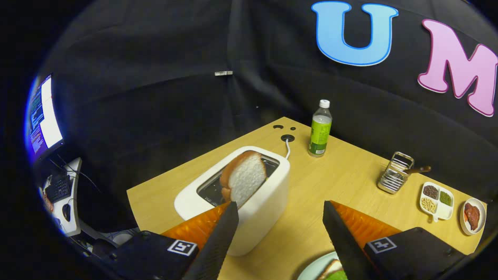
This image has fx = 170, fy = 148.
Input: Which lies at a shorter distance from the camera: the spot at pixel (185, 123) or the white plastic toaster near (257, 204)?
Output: That's the white plastic toaster near (257, 204).
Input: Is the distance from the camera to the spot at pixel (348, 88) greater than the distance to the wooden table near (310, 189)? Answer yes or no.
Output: yes
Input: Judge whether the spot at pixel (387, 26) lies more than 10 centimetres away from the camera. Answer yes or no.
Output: yes
